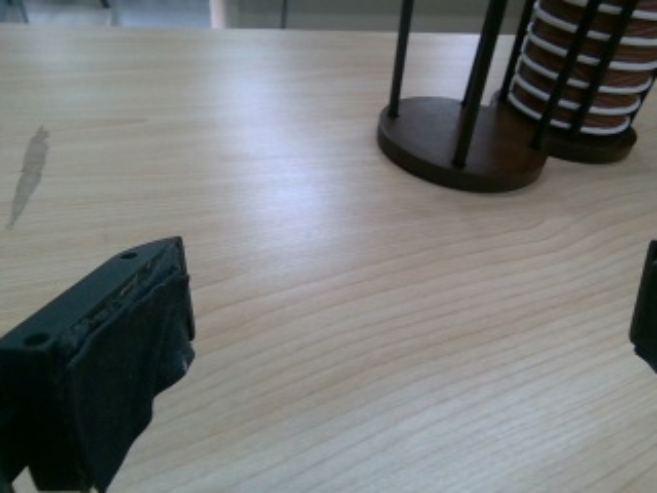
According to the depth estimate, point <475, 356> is 158 mm from the camera.
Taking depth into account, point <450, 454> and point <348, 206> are 128 mm apart.
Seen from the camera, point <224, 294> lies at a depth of 174 mm.
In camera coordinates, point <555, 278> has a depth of 194 mm.
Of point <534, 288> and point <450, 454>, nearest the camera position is point <450, 454>.
